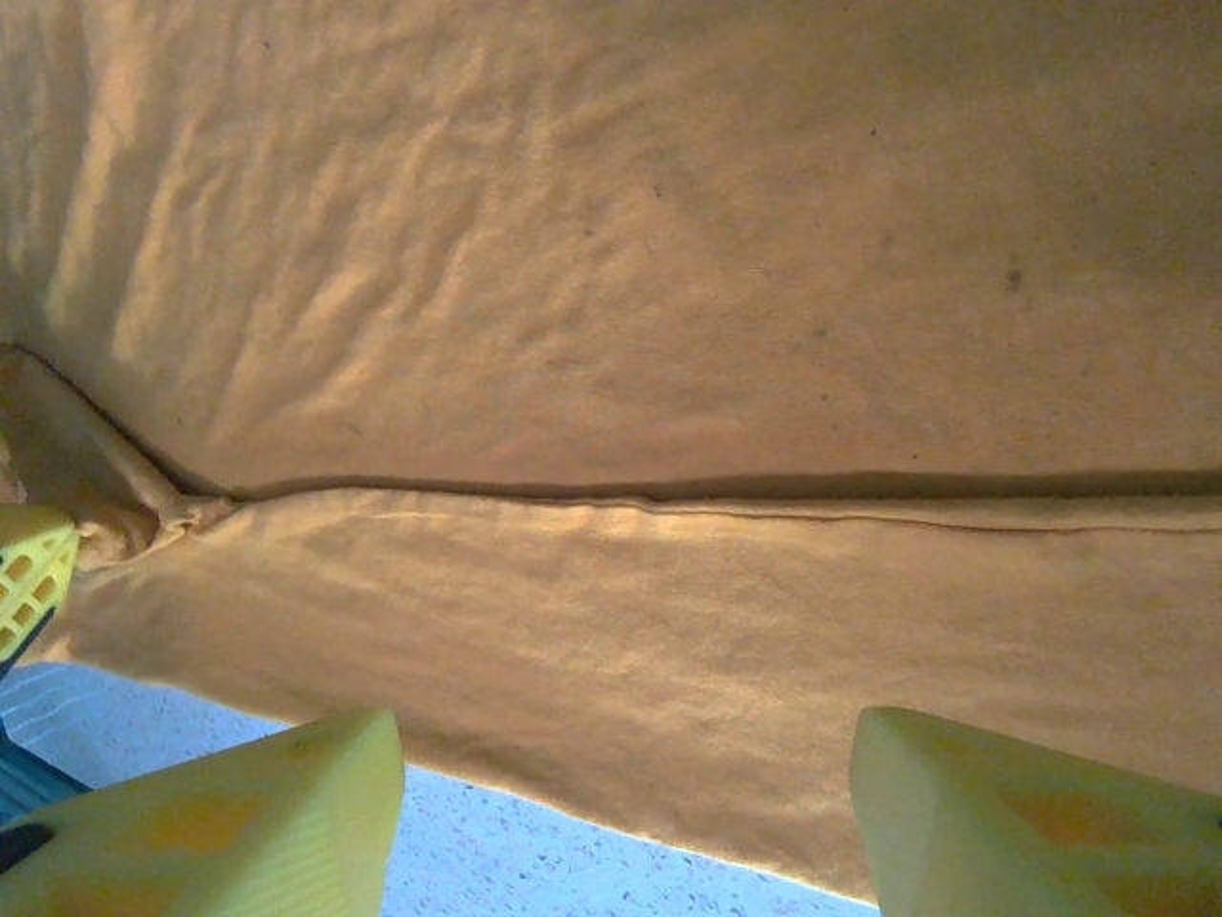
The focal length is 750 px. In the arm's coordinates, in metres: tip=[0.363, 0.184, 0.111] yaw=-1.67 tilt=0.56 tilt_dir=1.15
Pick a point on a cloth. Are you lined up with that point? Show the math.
Cloth: pixel (413, 287)
Spot straight below the gripper: (839, 507)
Error right in the picture: about -0.129 m
Error up in the picture: about 0.048 m
Picture right, in the arm's axes = (cos(yaw), sin(yaw)) = (cos(-1.67), sin(-1.67)) = (-0.099, -0.995)
Picture up, in the arm's axes = (-sin(yaw), cos(yaw)) = (0.995, -0.099)
Move = error right * picture right + error up * picture up = -0.129 * (-0.099, -0.995) + 0.048 * (0.995, -0.099) = (0.061, 0.124) m
Target = tip + move = (0.363, 0.184) + (0.061, 0.124) = (0.424, 0.308) m
Length of the move = sqrt(0.061^2 + 0.124^2) = 0.138 m
Lined up (within 0.02 m)? 0.138 >= 0.02, so no
